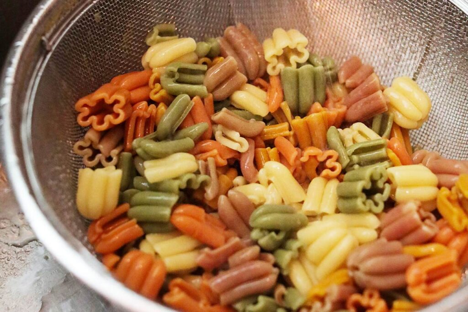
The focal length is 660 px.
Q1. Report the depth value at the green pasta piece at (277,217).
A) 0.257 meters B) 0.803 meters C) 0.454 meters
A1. A

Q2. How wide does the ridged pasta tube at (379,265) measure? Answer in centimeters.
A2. 1.8 centimeters

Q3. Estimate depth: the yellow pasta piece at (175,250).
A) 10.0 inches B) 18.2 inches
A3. A

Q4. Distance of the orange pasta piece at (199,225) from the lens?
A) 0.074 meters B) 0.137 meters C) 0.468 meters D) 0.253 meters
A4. D

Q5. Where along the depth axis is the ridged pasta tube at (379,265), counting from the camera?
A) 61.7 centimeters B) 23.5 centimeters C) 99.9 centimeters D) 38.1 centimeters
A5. B

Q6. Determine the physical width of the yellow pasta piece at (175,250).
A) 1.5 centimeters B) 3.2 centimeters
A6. A

